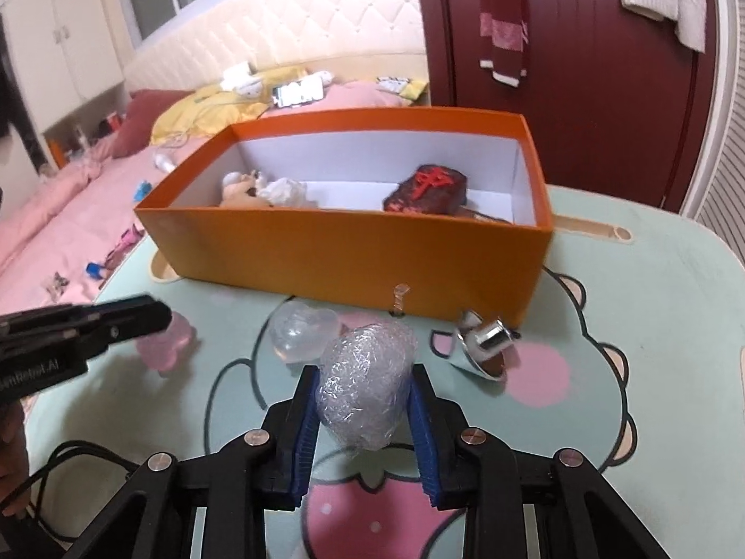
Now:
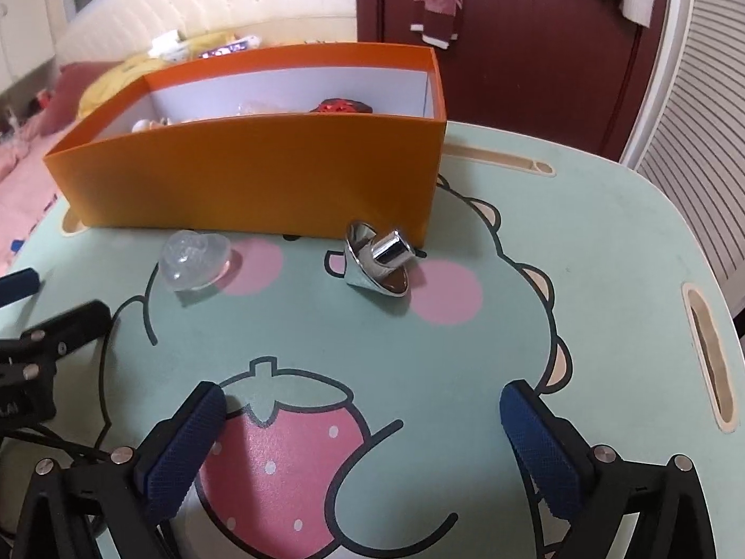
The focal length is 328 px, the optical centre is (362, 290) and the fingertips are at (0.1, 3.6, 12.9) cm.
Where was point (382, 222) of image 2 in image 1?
[485, 308]
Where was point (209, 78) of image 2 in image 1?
[298, 134]
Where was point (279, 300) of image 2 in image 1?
[388, 377]
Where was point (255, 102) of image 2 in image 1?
[348, 161]
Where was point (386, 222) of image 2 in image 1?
[488, 308]
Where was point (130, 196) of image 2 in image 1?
[230, 259]
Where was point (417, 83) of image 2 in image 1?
[508, 150]
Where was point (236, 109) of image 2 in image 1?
[329, 168]
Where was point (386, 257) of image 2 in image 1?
[489, 344]
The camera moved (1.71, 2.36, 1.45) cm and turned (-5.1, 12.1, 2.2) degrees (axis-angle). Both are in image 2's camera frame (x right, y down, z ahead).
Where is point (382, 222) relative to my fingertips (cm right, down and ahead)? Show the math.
Match in image 1: (485, 308)
Lens distortion: small
Without the rotation = (485, 308) rotated by (5.1, -12.1, -2.2) degrees = (411, 275)
Parallax in y = 275 - 222 = 53 px
Pixels from centre = 275 - 290 = -15 px
Depth = (focal length · move down - pixels from centre · move ahead) / parallax = (328 · 2.36 - (-15) · 1.45) / 53 = (774.08 - (-21.75)) / 53 = 795.83 / 53 = 15.0 cm
Right of the camera = (x - centre x) · depth / focal length = (382 - 362) · 15.0 / 328 = 0.9 cm
Down from the camera = (y - centre y) · depth / focal length = (222 - 290) · 15.0 / 328 = -3.1 cm
Offset = (right, down, depth) - fingertips = (0.9, -3.1, 15.0) - (0.1, 3.6, 12.9) = (0.8, -6.7, 2.1) cm
Is that point where the fingertips would close? no
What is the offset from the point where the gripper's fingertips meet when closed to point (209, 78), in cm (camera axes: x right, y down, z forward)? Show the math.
Match in image 1: (298, 134)
Lens distortion: too large to triangulate
Estimated depth ≈ 19.6 cm
Right of the camera ≈ -12.0 cm
Down from the camera ≈ -16.6 cm
Offset = (right, down, depth) - fingertips = (-12.0, -16.6, 19.6) - (0.1, 3.6, 12.9) = (-12.1, -20.2, 6.7) cm
Is that point where the fingertips would close? no
